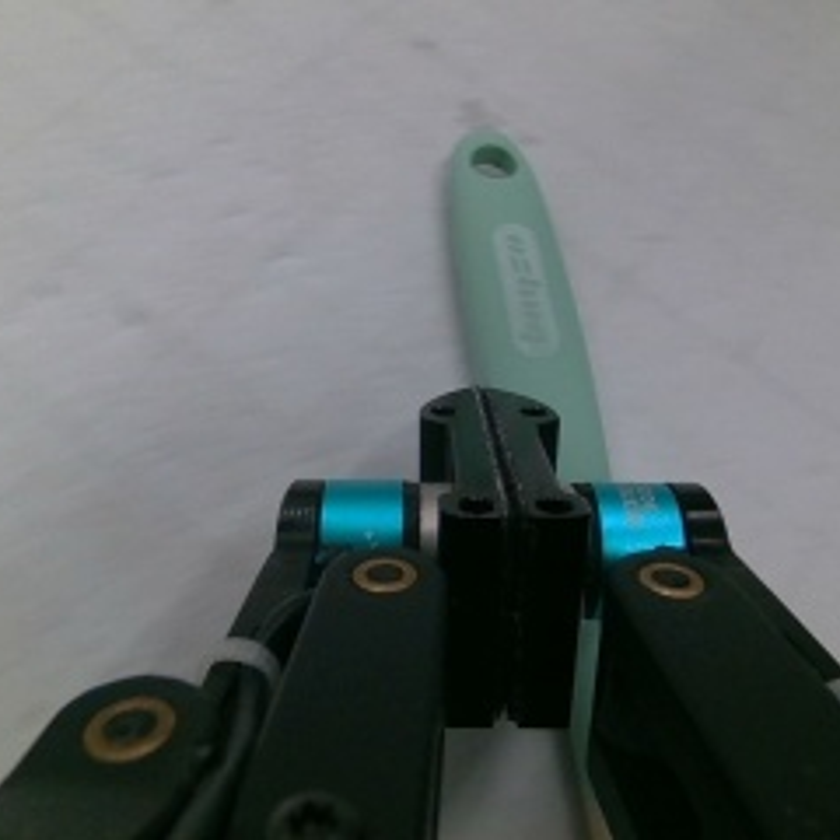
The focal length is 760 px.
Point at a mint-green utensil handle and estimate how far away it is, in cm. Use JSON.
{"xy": [516, 278], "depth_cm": 12.4}
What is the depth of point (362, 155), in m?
0.136
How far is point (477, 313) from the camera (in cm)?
12.2
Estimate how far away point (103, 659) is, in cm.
9.8
